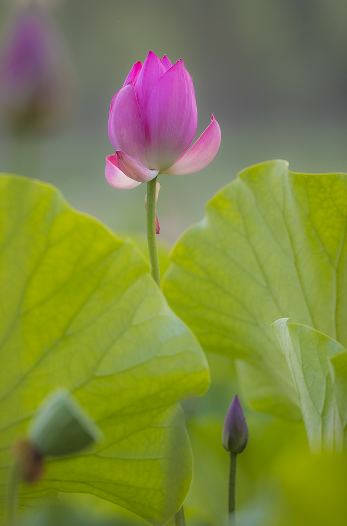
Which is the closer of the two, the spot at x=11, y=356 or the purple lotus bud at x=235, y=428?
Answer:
the spot at x=11, y=356
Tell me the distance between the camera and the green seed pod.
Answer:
approx. 540mm
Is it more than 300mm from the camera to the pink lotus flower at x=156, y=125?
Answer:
yes
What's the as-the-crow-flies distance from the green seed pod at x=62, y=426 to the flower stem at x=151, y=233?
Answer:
approx. 267mm
